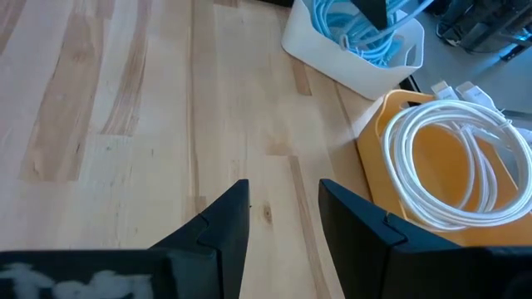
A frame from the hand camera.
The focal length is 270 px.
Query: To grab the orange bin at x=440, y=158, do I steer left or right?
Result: right
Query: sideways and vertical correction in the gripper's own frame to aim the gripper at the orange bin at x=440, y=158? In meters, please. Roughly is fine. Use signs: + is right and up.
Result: (0.23, -0.08)
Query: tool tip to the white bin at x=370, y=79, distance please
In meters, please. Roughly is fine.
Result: 0.34
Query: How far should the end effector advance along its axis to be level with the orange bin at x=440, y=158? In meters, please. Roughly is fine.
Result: 0.24
